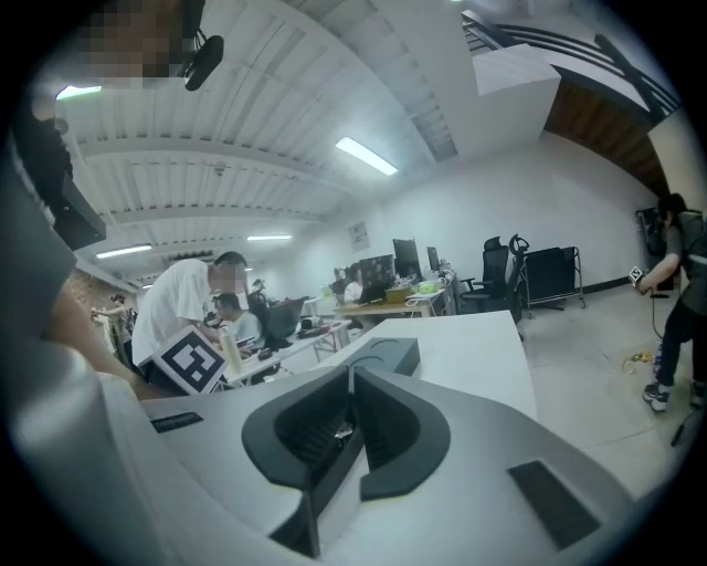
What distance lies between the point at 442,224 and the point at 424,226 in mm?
343

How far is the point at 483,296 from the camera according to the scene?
51.02 inches

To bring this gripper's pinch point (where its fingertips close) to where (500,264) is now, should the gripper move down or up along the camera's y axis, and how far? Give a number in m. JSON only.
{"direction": "up", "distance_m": 0.293}

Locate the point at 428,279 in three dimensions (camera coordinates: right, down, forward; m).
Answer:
(0.882, -0.028, 1.804)

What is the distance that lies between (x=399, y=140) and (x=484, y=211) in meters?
1.92

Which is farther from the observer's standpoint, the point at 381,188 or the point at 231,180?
the point at 381,188

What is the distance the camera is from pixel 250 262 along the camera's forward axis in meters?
4.82

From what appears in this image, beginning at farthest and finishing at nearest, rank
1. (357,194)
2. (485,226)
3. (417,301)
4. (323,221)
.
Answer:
(323,221) → (357,194) → (485,226) → (417,301)

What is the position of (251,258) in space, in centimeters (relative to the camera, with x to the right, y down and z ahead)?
(-319.8, -75.7, 488.5)

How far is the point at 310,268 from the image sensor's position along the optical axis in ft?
16.33

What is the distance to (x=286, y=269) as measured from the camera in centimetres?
545.6

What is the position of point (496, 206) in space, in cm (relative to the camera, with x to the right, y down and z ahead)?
(255.5, -132.4, 222.6)

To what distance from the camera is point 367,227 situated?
3740mm

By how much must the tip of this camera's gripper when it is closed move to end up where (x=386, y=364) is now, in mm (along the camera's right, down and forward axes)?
(90, 141, 257)

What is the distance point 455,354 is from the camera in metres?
0.44

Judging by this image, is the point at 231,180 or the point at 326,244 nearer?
the point at 231,180

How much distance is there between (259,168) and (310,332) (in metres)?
2.73

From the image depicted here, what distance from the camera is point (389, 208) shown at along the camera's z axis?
339.9 centimetres

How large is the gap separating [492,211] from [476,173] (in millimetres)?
788

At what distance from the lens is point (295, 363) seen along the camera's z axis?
7.726 feet

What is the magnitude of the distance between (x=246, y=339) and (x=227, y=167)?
254.9cm

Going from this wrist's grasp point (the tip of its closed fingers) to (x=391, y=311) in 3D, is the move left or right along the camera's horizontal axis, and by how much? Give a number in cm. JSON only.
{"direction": "right", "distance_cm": 35.4}

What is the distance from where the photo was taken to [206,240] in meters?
3.87

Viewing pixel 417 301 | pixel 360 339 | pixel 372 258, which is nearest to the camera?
pixel 360 339

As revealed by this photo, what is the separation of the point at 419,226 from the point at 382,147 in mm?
1609

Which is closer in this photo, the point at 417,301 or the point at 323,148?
the point at 417,301

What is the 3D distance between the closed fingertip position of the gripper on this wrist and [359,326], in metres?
2.06
